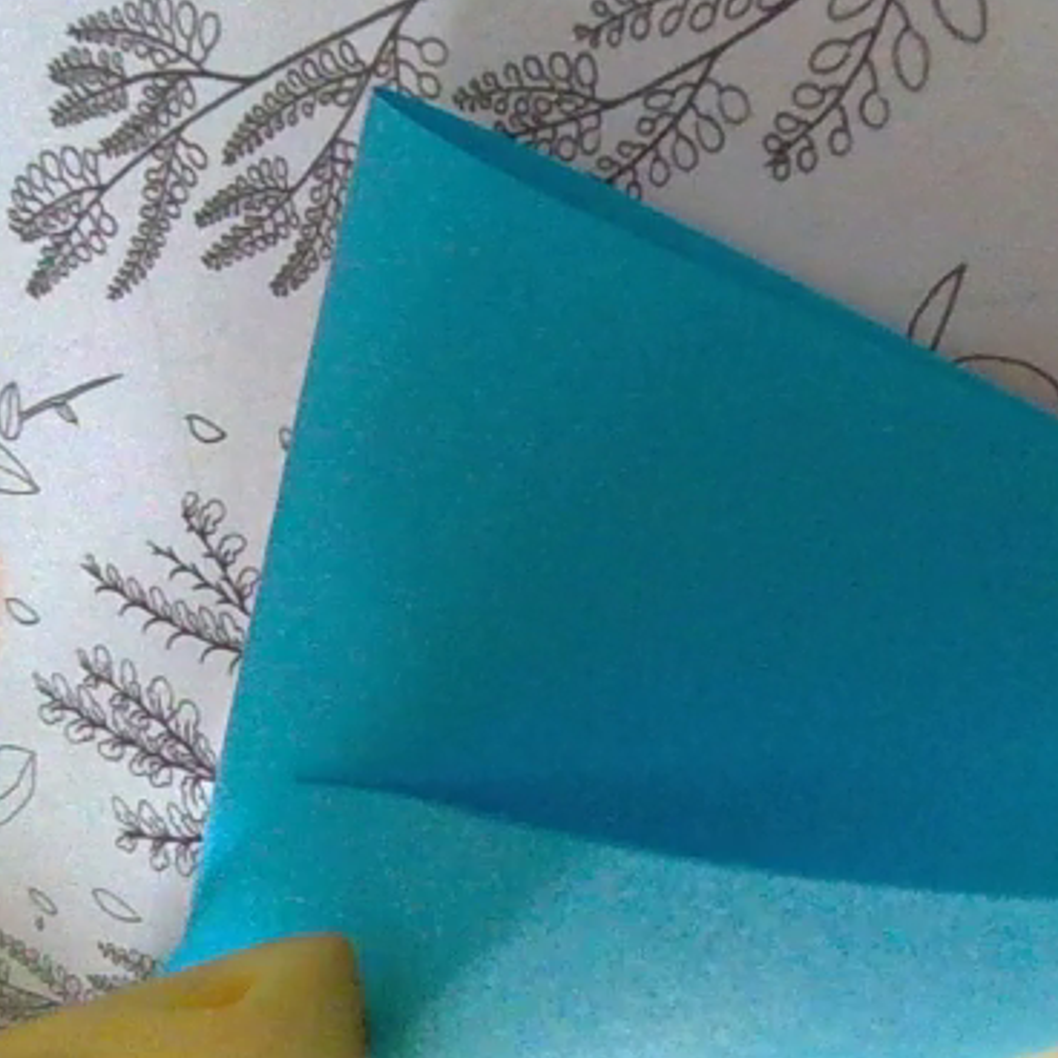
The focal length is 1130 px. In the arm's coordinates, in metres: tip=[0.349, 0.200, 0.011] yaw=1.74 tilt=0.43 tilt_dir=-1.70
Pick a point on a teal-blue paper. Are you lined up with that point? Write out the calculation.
Teal-blue paper: pixel (763, 731)
Spot straight below the gripper: (686, 984)
Offset right in the picture ≈ 0.008 m
Offset up in the picture ≈ 0.026 m
Picture right, in the arm's axes = (cos(yaw), sin(yaw)) = (cos(1.74), sin(1.74)) = (-0.168, 0.986)
Picture up, in the arm's axes = (-sin(yaw), cos(yaw)) = (-0.986, -0.168)
Move = offset right * picture right + offset up * picture up = 0.008 * (-0.168, 0.986) + 0.026 * (-0.986, -0.168) = (-0.027, 0.004) m
Target = tip + move = (0.349, 0.200) + (-0.027, 0.004) = (0.322, 0.204) m
Distance to move = sqrt((-0.027)^2 + 0.004^2) = 0.027 m
Lined up (within 0.02 m)? 0.027 >= 0.02, so no
